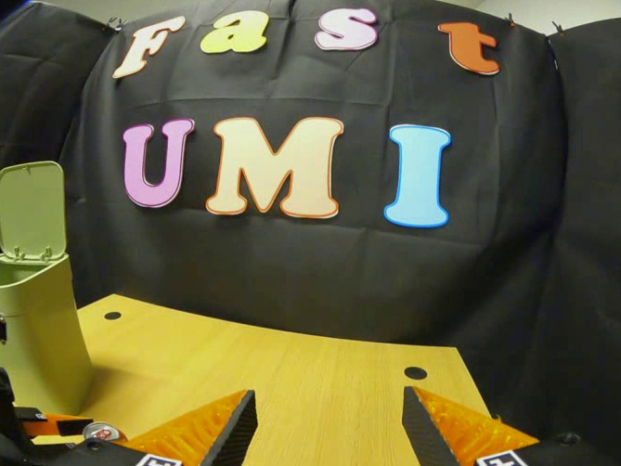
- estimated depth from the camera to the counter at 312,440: 35.7 centimetres
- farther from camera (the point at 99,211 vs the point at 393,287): The point at 99,211
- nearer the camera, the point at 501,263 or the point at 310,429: The point at 310,429
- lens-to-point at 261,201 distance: 76.8 centimetres
